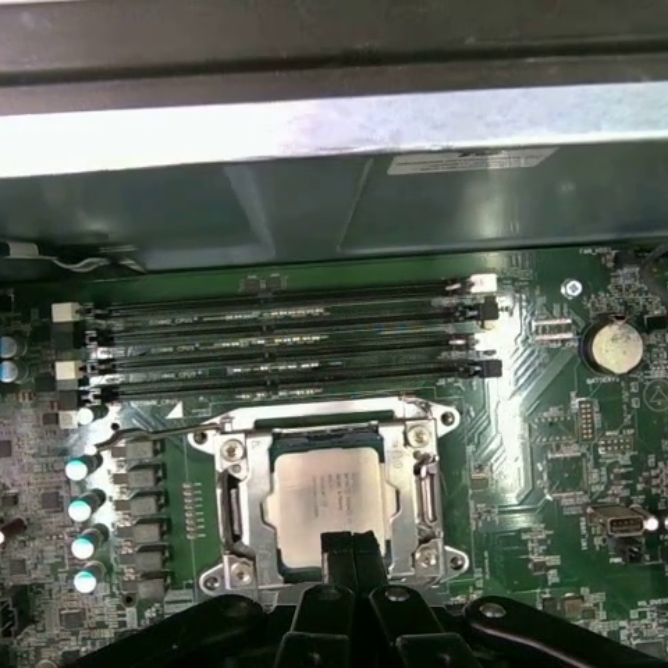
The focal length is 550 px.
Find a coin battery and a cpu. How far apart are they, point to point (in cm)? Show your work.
Coin battery: at (608, 345), depth: about 20.8 cm
Cpu: at (329, 480), depth: about 20.2 cm
Difference in the image plane: about 11.7 cm
Depth difference = 20.8 - 20.2 = 0.6 cm
Distance = sqrt(difference in the image plane^2 + depth difference^2) = sqrt(11.7^2 + 0.6^2) = 11.7 cm
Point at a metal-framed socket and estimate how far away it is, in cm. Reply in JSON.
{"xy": [240, 480], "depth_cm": 20.7}
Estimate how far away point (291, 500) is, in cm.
20.2
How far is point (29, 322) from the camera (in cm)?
20.7
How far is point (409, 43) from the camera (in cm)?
6.1
